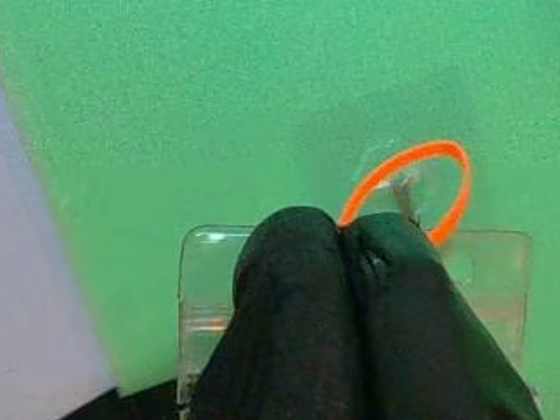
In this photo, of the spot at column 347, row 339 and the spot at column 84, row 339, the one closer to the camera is the spot at column 347, row 339.
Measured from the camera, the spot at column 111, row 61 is 191 mm away.
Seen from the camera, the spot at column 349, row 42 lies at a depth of 197 mm.
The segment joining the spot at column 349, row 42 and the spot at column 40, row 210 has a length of 99 mm.
